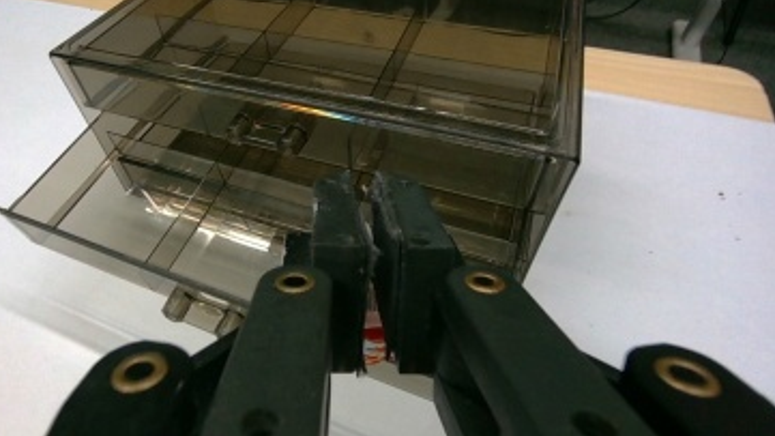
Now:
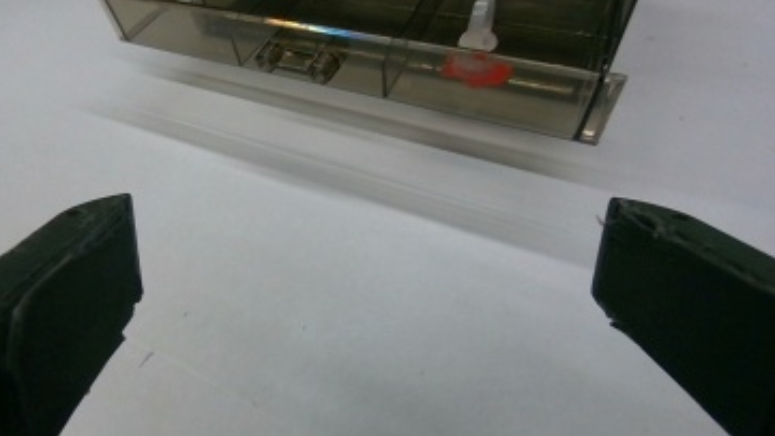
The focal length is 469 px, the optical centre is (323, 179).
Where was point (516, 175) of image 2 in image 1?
[431, 406]
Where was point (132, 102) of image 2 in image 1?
[49, 292]
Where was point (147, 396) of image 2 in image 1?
out of view
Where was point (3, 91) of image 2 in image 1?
out of view
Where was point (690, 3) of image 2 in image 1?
[605, 164]
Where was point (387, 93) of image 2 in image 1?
hidden
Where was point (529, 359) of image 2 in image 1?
out of view
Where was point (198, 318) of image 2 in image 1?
out of view
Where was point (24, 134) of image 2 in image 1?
out of view
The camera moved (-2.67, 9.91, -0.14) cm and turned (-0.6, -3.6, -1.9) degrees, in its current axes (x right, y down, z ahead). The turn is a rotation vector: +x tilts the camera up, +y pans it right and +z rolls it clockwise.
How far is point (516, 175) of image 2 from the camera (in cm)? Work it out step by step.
Same point in image 1: (431, 406)
Lens distortion: small
With the camera's turn undone = (431, 406) rotated by (0.6, 3.6, 1.9) degrees = (454, 408)
Parallax in y = 408 - 175 = 233 px
Pixels from centre = 408 - 179 = 229 px
Depth = (focal length × move down - pixels from centre × move ahead) / parallax = (469 × 9.91 - 229 × (-0.14)) / 233 = (4647.79 - (-32.06)) / 233 = 4679.85 / 233 = 20.1 cm
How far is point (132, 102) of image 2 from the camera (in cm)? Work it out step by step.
Same point in image 1: (49, 292)
Lens distortion: small
With the camera's turn undone = (49, 292) rotated by (0.6, 3.6, 1.9) degrees = (84, 275)
Parallax in y = 275 - 102 = 173 px
Pixels from centre = 275 - 179 = 96 px
Depth = (focal length × move down - pixels from centre × move ahead) / parallax = (469 × 9.91 - 96 × (-0.14)) / 173 = (4647.79 - (-13.44)) / 173 = 4661.23 / 173 = 26.9 cm
